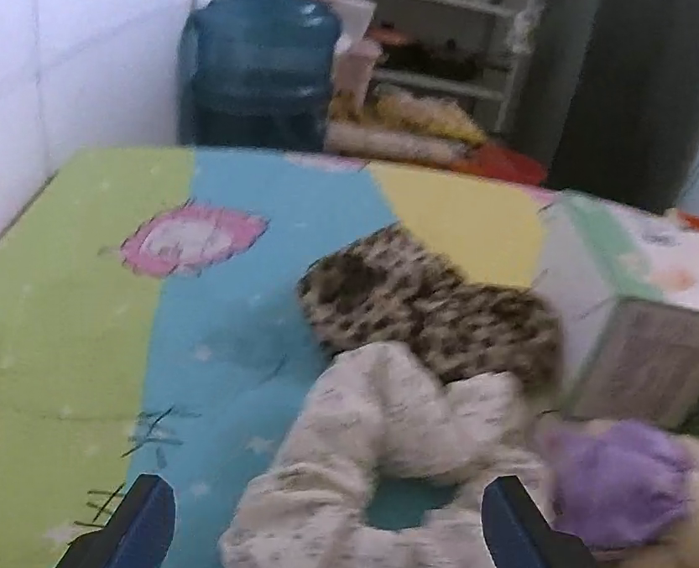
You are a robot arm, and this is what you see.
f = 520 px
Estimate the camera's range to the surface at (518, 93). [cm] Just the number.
216.3
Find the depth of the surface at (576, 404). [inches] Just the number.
7.6
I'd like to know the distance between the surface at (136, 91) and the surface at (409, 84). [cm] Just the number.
152.6
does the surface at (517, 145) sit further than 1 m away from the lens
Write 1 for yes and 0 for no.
1
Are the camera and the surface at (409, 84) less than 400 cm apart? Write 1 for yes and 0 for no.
1
